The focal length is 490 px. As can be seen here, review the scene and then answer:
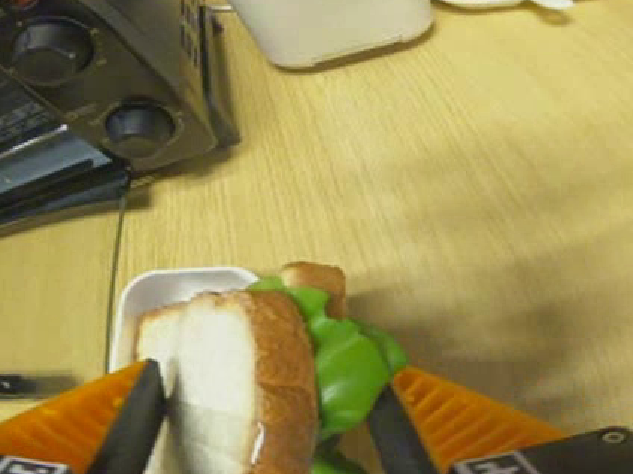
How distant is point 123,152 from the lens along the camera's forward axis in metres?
0.25

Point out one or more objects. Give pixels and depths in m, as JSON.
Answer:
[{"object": "wooden table", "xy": [565, 198], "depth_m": 0.215}]

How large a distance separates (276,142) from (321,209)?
0.07 meters

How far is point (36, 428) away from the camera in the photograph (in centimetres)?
9.3

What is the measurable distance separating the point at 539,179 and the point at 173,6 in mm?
249

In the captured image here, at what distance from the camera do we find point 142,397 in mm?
123

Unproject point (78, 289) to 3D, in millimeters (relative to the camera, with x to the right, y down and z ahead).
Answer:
(-148, 41, 280)

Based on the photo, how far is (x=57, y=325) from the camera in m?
0.27

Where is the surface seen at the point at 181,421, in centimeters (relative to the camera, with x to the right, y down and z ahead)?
(-3.7, 6.1, 12.6)

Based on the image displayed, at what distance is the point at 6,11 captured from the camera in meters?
0.15

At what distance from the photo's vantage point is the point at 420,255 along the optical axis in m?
0.22

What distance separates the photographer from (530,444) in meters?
0.09

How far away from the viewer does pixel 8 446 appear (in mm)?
83

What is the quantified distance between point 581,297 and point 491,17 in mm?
229

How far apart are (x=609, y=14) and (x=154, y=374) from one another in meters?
0.36

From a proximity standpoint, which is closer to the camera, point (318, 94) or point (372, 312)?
point (372, 312)

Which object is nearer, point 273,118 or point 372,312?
point 372,312

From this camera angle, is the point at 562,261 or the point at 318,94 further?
the point at 318,94
